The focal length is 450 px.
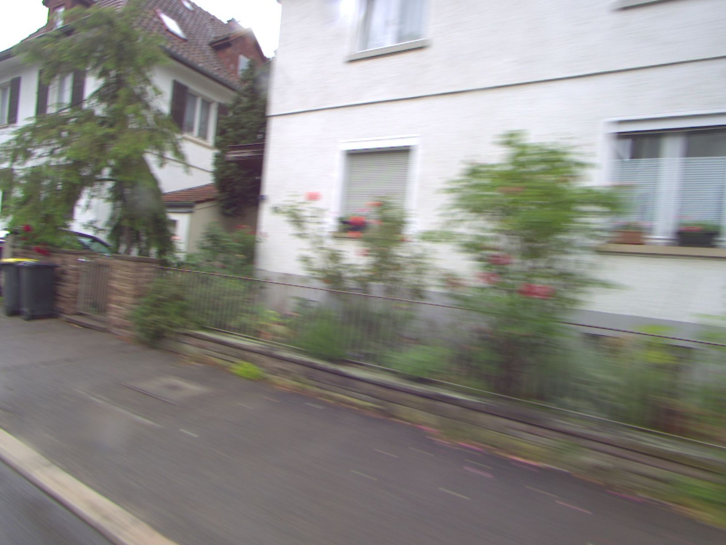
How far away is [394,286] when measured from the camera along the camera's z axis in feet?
19.1

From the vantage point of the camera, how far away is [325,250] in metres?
7.00

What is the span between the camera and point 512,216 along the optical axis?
461cm

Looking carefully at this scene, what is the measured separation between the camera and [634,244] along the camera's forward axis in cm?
586

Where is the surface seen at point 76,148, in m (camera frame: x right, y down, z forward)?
(-4.43, -1.84, 6.96)

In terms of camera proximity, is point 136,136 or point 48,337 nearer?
point 48,337

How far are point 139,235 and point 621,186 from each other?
9.28 meters

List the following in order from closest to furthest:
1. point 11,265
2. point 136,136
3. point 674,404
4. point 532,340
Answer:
1. point 532,340
2. point 674,404
3. point 11,265
4. point 136,136

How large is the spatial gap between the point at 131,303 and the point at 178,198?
772cm

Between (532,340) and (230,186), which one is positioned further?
(230,186)

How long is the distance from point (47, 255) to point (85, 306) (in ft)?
3.86

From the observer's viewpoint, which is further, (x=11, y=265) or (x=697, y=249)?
(x=11, y=265)

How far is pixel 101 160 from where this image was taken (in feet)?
23.9

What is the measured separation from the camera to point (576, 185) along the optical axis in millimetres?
3411

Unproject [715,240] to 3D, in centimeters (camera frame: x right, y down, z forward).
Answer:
(426, -36, 541)

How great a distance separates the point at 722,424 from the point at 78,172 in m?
10.9

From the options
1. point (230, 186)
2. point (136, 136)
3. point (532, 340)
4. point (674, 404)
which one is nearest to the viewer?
point (532, 340)

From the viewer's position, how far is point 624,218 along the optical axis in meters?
3.23

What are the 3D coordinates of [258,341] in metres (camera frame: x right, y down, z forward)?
(-1.35, 0.86, 5.75)

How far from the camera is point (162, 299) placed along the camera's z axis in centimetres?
621

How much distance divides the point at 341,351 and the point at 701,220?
4.88 m

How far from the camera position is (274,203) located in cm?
926

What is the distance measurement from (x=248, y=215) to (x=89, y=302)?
6791 millimetres
